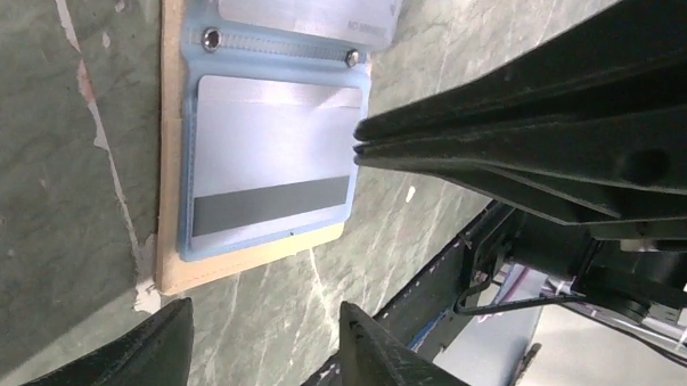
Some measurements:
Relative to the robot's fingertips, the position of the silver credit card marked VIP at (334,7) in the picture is higher.
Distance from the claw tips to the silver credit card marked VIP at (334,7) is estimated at 4.0 inches.
